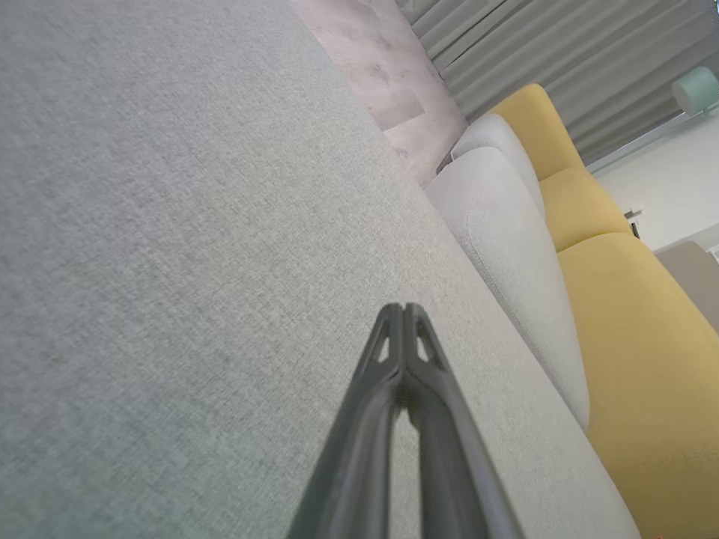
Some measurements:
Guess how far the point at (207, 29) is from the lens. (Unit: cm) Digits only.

25.1

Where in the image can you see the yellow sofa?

(654, 360)

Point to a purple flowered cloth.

Not in the image

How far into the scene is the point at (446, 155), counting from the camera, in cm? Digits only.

215.2

